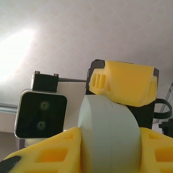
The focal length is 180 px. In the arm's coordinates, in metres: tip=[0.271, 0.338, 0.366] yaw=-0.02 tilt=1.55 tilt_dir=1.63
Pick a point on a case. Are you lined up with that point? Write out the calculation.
Case: pixel (109, 137)
Going straight down, the gripper lands at: (109, 136)
Offset right in the image ≈ 0.011 m
Offset up in the image ≈ -0.011 m
Image right, in the arm's axes = (cos(yaw), sin(yaw)) = (cos(-0.02), sin(-0.02)) = (1.000, -0.020)
Image up, in the arm's axes = (-sin(yaw), cos(yaw)) = (0.020, 1.000)
Move = offset right * image right + offset up * image up = 0.011 * (1.000, -0.020) + (-0.011) * (0.020, 1.000) = (0.011, -0.011) m
Goal = tip + move = (0.271, 0.338) + (0.011, -0.011) = (0.282, 0.327) m
Length of the move = sqrt(0.011^2 + (-0.011)^2) = 0.016 m
Lined up (within 0.02 m)? 0.016 < 0.02, so yes
